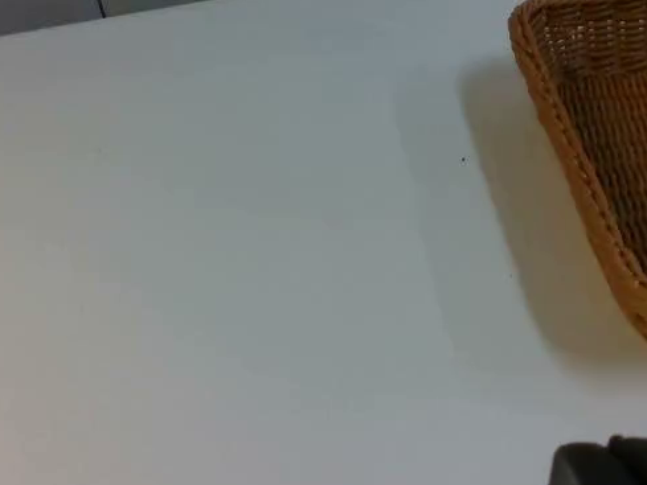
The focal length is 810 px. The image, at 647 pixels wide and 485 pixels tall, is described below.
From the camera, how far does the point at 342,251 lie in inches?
21.00

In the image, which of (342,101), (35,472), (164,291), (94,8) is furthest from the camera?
(94,8)

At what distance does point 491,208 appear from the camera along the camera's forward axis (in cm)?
54.9

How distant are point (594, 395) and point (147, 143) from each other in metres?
0.37

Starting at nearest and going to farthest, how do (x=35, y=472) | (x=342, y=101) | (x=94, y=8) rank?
(x=35, y=472), (x=342, y=101), (x=94, y=8)

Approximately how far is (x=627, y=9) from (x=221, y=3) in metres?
0.35

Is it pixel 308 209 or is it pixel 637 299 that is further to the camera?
pixel 308 209

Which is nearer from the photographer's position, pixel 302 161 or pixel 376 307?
pixel 376 307

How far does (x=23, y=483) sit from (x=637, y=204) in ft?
1.33

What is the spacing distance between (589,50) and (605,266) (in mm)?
207

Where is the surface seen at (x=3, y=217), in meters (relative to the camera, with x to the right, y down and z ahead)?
(-0.229, -0.018, 0.580)

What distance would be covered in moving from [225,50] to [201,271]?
24.9 cm

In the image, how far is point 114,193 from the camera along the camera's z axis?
588 mm

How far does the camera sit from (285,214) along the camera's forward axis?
22.06 inches

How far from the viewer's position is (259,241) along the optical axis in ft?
1.79

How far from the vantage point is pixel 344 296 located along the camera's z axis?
50.8cm

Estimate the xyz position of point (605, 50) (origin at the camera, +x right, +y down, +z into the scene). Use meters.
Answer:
(0.207, -0.141, 0.611)

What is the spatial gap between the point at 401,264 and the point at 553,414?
134mm

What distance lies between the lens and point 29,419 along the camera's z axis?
1.521 ft

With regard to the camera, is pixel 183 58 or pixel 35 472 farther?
pixel 183 58

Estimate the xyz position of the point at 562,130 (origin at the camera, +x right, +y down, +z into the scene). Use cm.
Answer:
(14.9, -7.0, 51.4)

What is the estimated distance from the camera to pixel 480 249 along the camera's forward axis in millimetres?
525

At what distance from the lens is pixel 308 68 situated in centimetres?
67.3
